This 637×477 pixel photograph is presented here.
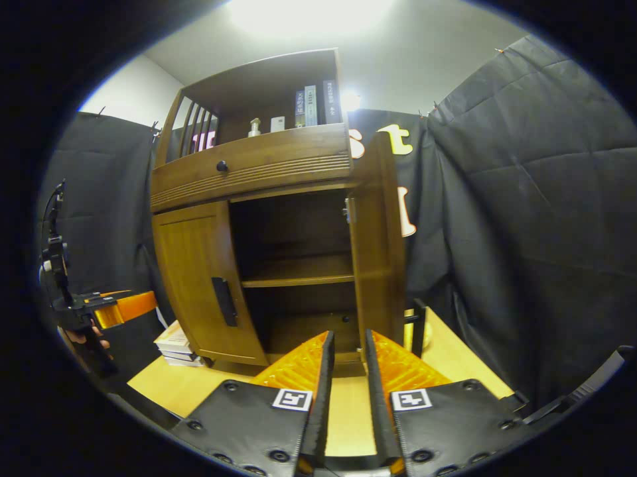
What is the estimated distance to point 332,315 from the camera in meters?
0.822

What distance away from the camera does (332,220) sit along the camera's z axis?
2.692 feet

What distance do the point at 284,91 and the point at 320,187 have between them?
632 millimetres

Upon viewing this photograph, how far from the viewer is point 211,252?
0.459m

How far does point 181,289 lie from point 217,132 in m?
0.812

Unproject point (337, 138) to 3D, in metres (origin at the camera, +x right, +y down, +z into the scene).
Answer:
(0.033, -0.242, 0.409)

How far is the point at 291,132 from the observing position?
41.8 centimetres

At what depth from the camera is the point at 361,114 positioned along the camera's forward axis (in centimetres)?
116.0

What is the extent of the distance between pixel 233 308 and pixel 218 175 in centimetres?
35.7

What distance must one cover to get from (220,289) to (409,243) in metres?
0.985

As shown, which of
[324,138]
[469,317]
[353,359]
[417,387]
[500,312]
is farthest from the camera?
[469,317]

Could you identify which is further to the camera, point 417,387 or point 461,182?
point 461,182

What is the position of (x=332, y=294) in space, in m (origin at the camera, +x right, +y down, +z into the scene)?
(0.056, 0.267, 0.864)

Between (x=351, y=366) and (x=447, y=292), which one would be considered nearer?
(x=351, y=366)

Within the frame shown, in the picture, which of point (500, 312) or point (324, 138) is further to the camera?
point (500, 312)

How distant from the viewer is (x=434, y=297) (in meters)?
1.070

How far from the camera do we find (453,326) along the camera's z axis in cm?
96.8

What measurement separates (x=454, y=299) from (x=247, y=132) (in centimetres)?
145.9

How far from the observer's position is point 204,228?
454 mm

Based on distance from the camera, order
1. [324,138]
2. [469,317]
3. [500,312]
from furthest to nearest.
[469,317], [500,312], [324,138]

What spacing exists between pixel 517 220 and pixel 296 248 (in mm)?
911

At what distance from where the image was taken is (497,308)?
682 mm

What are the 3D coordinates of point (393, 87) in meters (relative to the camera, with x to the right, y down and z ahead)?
(0.487, -1.281, 1.114)
